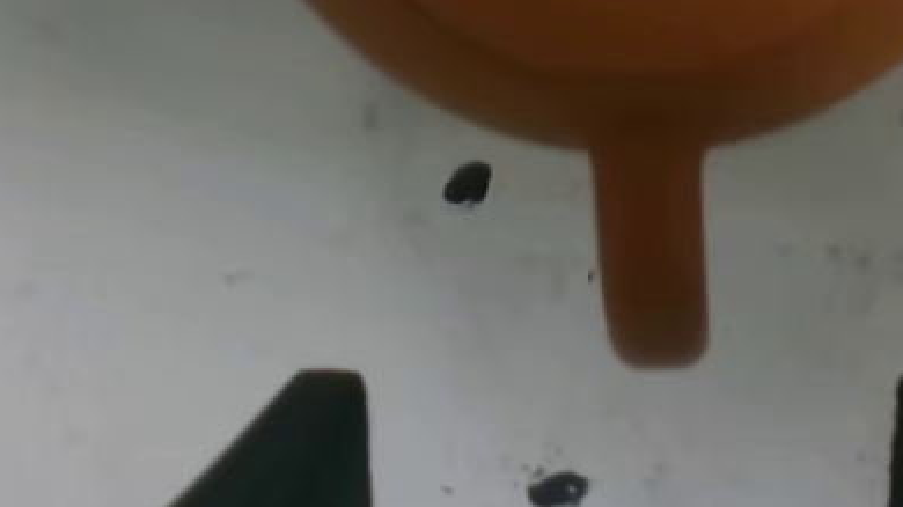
1. How much distance separates the camera from the teapot handle?
142 millimeters
2. Seen from my wrist camera, is the teapot handle above or below my line, and how far?
up: 4 millimeters
3. How far left/right must the TCP travel to sit in line with the teapot handle?
right: 2 millimeters
